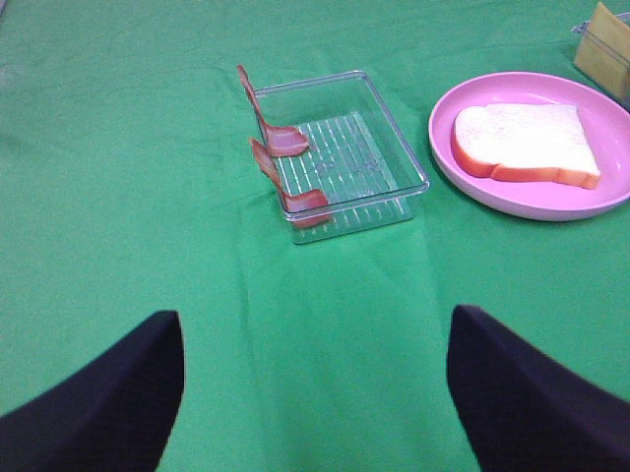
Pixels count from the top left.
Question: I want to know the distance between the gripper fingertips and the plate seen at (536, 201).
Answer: 41 cm

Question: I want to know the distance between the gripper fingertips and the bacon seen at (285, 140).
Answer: 44 cm

